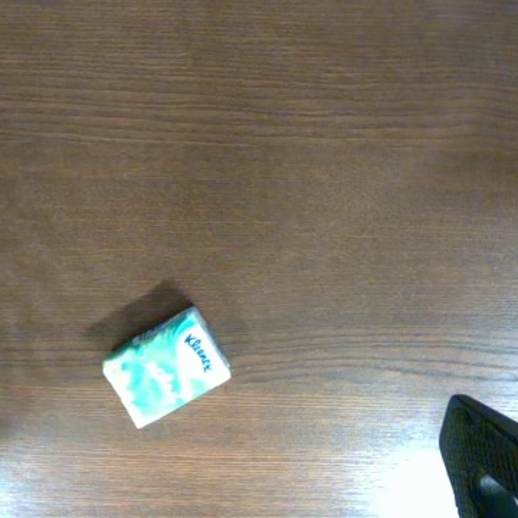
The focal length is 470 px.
(1) How far does the green tissue pack lie from the point of view of this shot? Answer in centimeters. Roughly is fine. Tell me briefly.
Solution: It's about 31 cm away.
(2) how wide would u say the green tissue pack is
Answer in centimeters. Roughly is fine. Tell me briefly.
Solution: The green tissue pack: about 7 cm.
